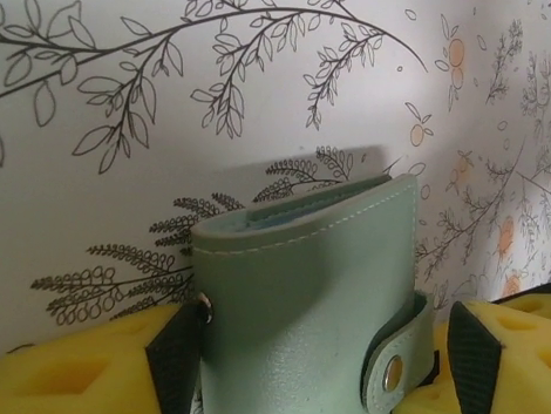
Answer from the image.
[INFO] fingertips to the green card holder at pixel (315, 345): 1 cm.
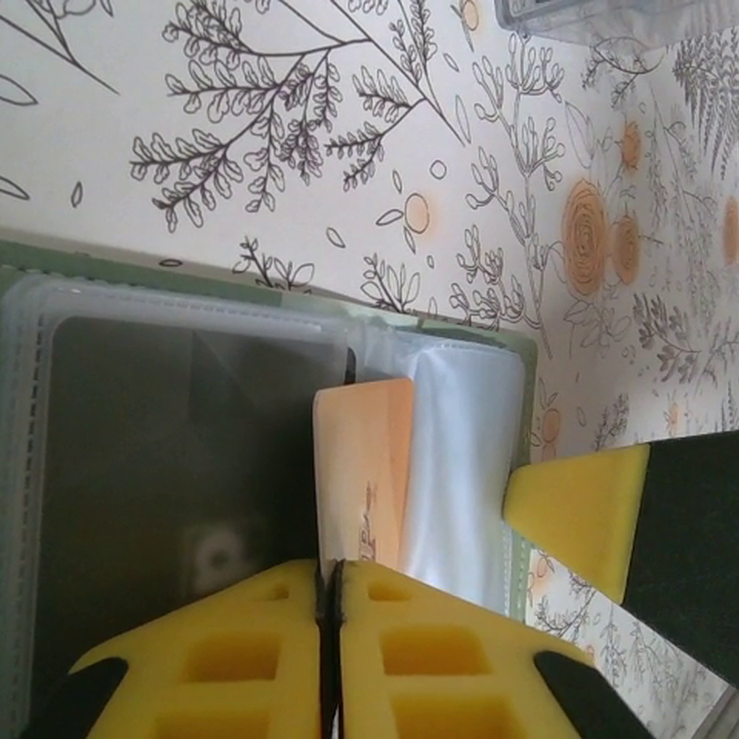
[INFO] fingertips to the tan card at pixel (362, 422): 3 cm.
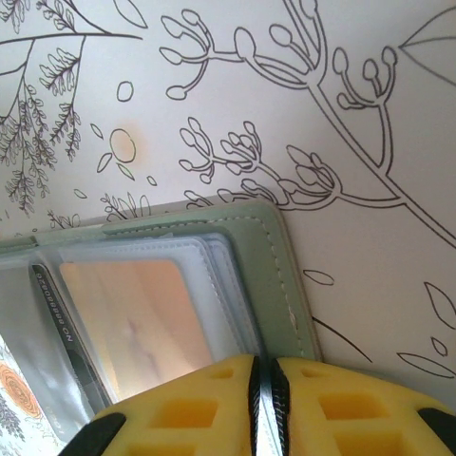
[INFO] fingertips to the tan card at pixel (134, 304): 4 cm.
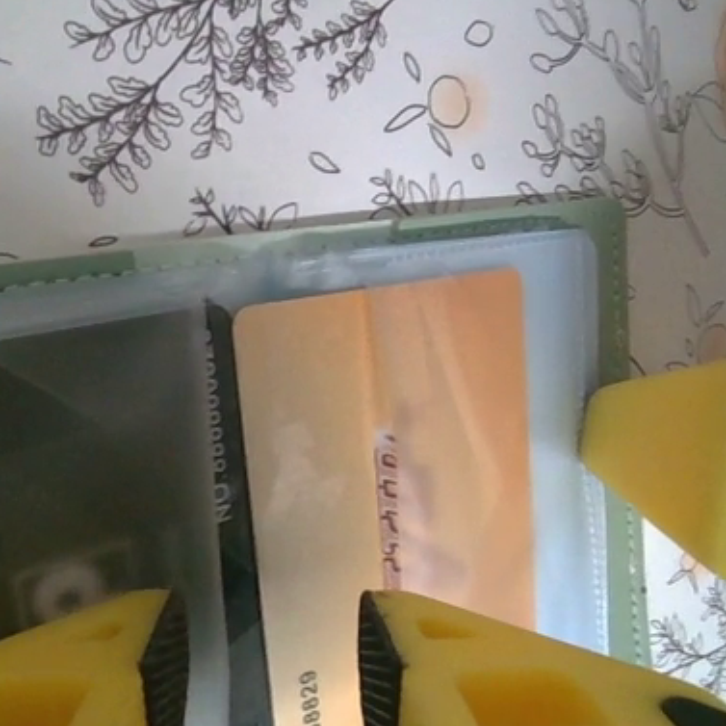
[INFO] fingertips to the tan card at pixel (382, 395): 4 cm.
